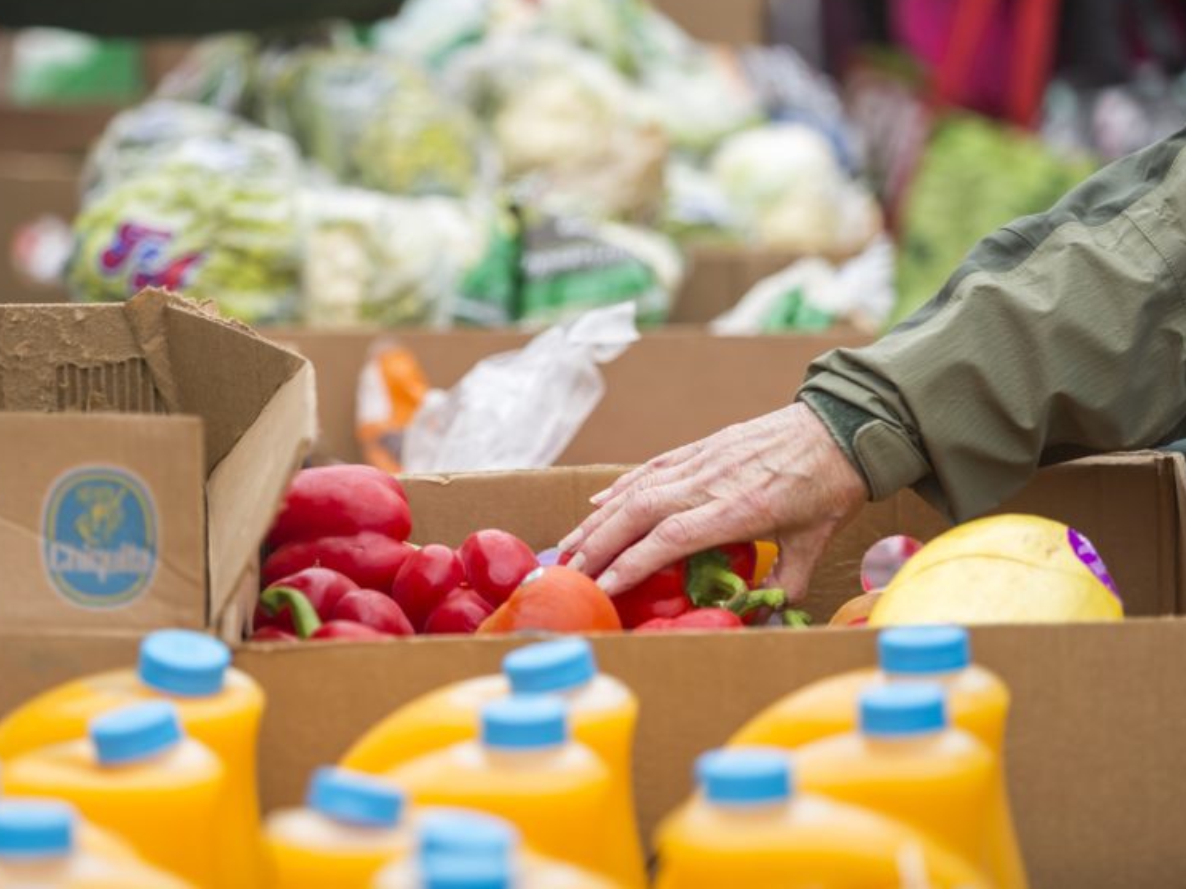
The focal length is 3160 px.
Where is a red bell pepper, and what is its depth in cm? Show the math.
Position in the image: (701, 589)
Opposite edges: (612, 602), (781, 591)
Apparent span = √((781 − 612)² + (602 − 591)²) = 169 px
Actual span ≈ 9.7 cm
Depth = focal length × actual span / apparent span = 3160 × 9.7 / 169 = 181.4 cm
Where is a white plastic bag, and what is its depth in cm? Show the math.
Position in the image: (521, 399)
Opposite edges: (404, 471), (634, 327)
Apparent span = √((634 − 404)² + (471 − 327)²) = 271 px
Actual span ≈ 18.9 cm
Depth = focal length × actual span / apparent span = 3160 × 18.9 / 271 = 220.4 cm
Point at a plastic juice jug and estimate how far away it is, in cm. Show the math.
Position in the image: (524, 675)
Opposite edges: (380, 722), (632, 731)
Apparent span = √((632 − 380)² + (731 − 722)²) = 252 px
Actual span ≈ 12.1 cm
Depth = focal length × actual span / apparent span = 3160 × 12.1 / 252 = 151.7 cm
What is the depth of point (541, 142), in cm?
302.6
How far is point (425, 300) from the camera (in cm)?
258.7
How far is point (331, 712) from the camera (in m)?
1.635
